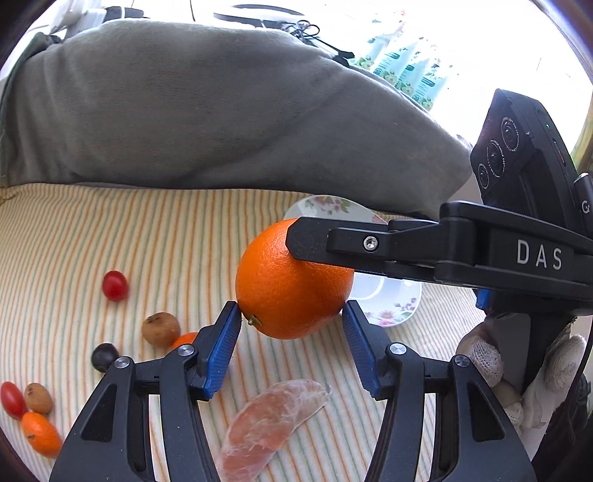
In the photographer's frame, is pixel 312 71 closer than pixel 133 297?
No

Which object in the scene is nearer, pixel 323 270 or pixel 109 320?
pixel 323 270

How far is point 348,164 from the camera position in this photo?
0.291 m

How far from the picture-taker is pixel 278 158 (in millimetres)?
258

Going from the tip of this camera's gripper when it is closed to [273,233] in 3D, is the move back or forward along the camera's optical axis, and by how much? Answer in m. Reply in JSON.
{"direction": "back", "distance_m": 0.019}

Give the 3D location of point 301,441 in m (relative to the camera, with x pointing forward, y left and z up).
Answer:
(0.124, -0.007, -0.145)

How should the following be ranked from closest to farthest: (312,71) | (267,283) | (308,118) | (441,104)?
(267,283) < (312,71) < (308,118) < (441,104)

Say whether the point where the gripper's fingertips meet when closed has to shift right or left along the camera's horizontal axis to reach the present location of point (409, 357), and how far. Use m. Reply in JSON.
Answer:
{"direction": "right", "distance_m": 0.042}

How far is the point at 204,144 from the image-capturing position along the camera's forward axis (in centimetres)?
21.0

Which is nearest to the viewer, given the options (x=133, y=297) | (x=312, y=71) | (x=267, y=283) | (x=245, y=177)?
(x=267, y=283)

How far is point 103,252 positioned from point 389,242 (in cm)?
22.9

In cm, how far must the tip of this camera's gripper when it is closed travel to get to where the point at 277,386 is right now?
6.0

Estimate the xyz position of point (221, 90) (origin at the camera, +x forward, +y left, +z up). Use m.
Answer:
(0.167, 0.065, 0.143)

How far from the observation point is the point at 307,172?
0.288 metres

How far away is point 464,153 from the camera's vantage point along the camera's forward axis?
1.021 feet

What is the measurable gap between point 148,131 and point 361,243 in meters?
0.227

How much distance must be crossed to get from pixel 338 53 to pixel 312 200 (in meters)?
0.188

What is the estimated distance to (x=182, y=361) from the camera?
65mm

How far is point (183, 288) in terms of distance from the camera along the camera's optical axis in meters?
0.177

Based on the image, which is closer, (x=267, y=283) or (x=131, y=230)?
(x=267, y=283)

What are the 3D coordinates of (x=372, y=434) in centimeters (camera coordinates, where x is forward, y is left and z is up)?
(13.7, -6.9, -16.2)

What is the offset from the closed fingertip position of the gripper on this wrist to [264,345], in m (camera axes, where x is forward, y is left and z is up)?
(0.042, 0.022, -0.046)

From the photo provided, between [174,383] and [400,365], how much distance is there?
0.074m

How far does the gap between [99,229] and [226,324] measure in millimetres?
193

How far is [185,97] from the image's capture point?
0.160 m

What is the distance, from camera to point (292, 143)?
0.246 m

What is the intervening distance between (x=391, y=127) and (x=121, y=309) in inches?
14.23
